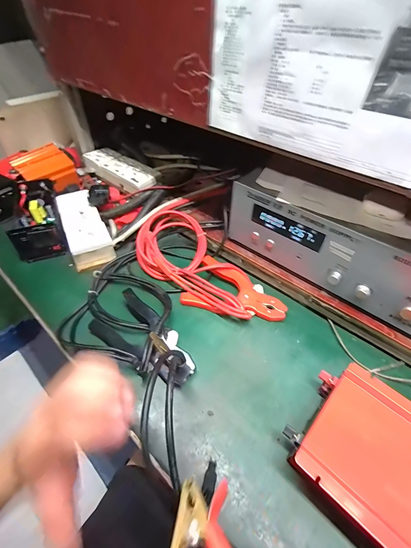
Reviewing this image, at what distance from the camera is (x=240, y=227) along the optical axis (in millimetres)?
558

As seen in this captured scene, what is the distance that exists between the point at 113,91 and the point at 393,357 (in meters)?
0.775

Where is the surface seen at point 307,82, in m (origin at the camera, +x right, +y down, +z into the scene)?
(0.122, -0.228, 0.314)

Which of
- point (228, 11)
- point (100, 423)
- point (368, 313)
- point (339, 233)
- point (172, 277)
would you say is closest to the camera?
point (100, 423)

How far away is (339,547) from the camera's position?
12.13 inches

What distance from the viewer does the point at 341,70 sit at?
294mm

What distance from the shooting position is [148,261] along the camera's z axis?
1.982 ft

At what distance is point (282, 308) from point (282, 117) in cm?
33.2

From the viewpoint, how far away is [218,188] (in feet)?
2.328

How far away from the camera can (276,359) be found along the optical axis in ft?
1.554

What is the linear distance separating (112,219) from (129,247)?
0.117 metres

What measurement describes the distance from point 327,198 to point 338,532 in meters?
0.459

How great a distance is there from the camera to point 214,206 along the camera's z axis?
0.731m

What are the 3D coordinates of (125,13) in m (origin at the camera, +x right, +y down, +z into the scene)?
(-0.146, -0.474, 0.479)

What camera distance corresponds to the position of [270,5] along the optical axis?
0.979ft

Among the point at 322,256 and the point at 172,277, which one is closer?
the point at 322,256

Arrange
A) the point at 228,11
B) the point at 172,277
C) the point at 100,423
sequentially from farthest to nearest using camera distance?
1. the point at 172,277
2. the point at 228,11
3. the point at 100,423

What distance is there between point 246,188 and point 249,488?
1.542 feet

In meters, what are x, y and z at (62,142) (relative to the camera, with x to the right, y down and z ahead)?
(-0.569, -0.524, 1.049)

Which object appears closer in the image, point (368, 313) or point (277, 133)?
point (277, 133)

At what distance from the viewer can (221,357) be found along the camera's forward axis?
0.471 m

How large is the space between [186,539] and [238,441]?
0.195 m

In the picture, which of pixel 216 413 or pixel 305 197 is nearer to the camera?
pixel 216 413
